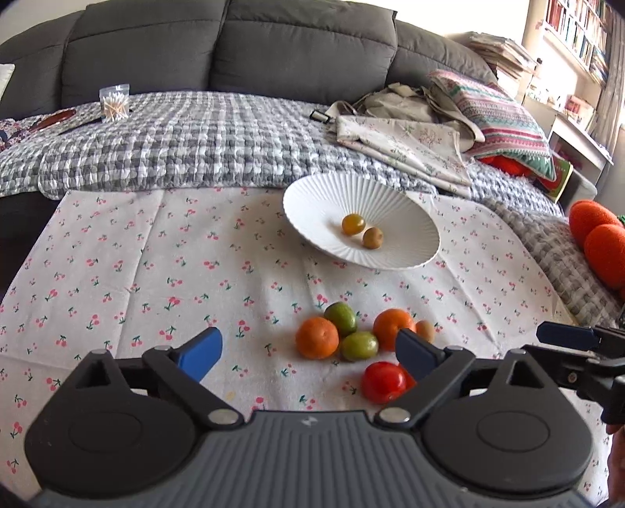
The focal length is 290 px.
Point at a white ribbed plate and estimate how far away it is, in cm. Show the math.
Location: (315, 203)
Opposite edges: (283, 197), (439, 245)
Span in pixels = √((439 - 283)² + (245 - 197)²) = 163 px
Real span ≈ 21.2 cm
Distance from the camera = focal length · real span / span in pixels = 290 · 21.2 / 163 = 37.7 cm
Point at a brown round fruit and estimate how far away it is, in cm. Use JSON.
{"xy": [374, 237], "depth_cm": 36.5}
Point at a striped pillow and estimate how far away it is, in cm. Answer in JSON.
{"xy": [513, 135], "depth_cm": 58.9}
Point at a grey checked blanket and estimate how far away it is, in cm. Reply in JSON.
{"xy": [176, 138], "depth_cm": 41.9}
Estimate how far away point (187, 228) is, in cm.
35.5
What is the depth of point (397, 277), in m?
0.352
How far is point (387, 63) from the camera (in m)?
0.808
